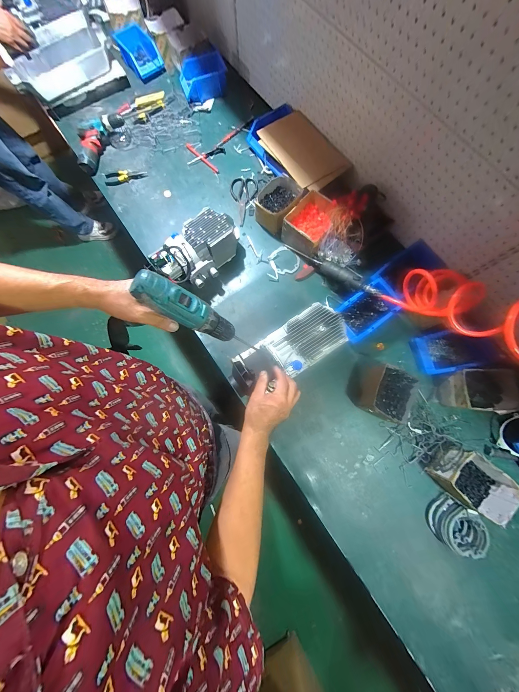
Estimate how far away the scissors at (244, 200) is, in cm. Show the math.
Edges: (257, 183), (239, 225)
Physical size across the line of sight ≈ 16.8 cm
Size in pixels = √((257 − 239)² + (225 − 183)²) = 46 px
Focal length ≈ 240 px
Depth = focal length × physical size ÷ size in pixels = 240 × 16.8 ÷ 46 = 87.7 cm
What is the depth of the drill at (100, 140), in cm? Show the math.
Edges: (117, 113), (84, 171)
Physical size across the line of sight ≈ 25.0 cm
Size in pixels = √((117 − 84)² + (171 − 113)²) = 67 px
Depth = focal length × physical size ÷ size in pixels = 240 × 25.0 ÷ 67 = 89.6 cm
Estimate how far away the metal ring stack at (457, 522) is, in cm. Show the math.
Edges: (426, 507), (489, 547)
Physical size across the line of sight ≈ 19.7 cm
Size in pixels = √((489 − 426)² + (547 − 507)²) = 75 px
Depth = focal length × physical size ÷ size in pixels = 240 × 19.7 ÷ 75 = 63.0 cm
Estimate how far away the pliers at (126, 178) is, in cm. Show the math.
Edges: (105, 183), (146, 173)
Physical size across the line of sight ≈ 16.1 cm
Size in pixels = √((146 − 105)² + (183 − 173)²) = 42 px
Depth = focal length × physical size ÷ size in pixels = 240 × 16.1 ÷ 42 = 92.0 cm
